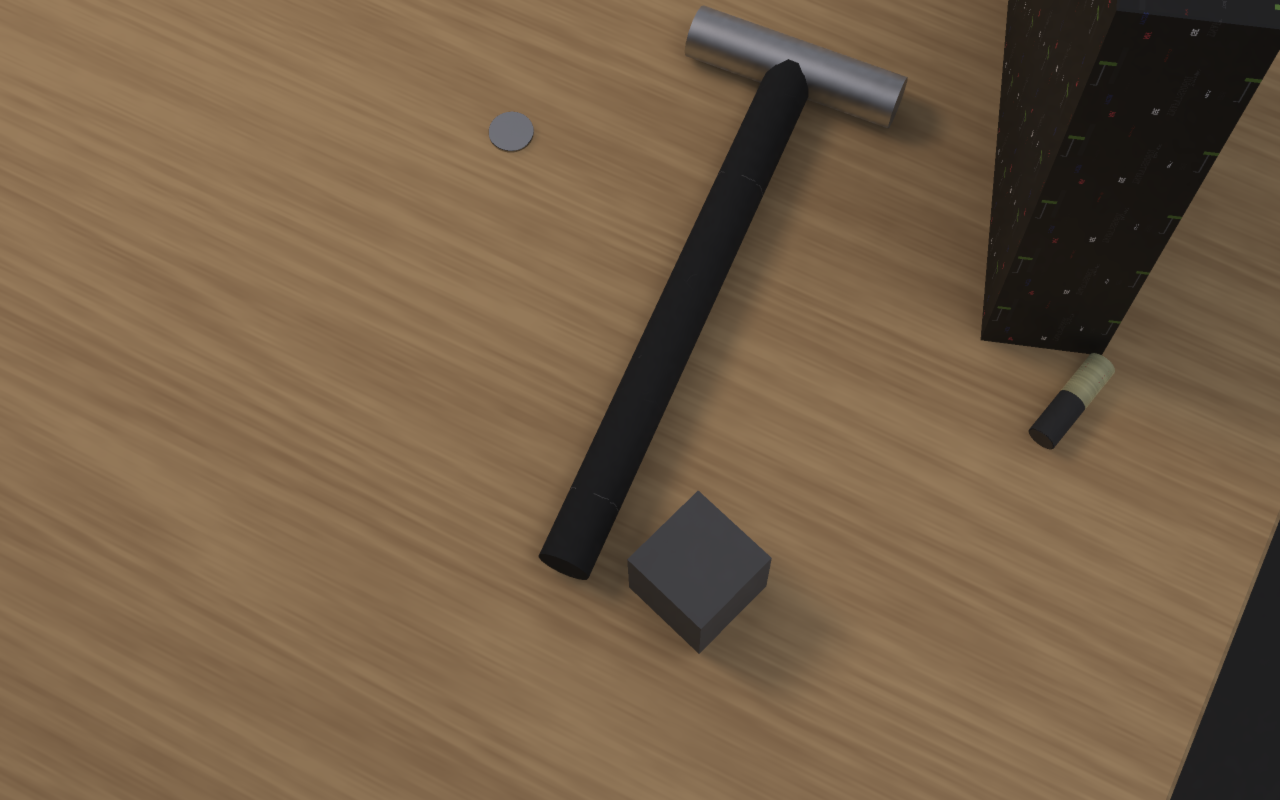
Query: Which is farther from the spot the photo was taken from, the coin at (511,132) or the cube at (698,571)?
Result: the coin
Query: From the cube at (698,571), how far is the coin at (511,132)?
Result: approximately 263mm
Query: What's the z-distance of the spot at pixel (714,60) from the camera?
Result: approximately 879mm
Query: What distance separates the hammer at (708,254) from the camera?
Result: approximately 826mm
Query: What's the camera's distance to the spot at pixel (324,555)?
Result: approximately 799mm
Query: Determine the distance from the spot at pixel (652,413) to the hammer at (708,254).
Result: approximately 84mm
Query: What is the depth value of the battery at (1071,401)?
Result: approximately 807mm
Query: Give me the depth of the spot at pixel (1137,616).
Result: approximately 783mm
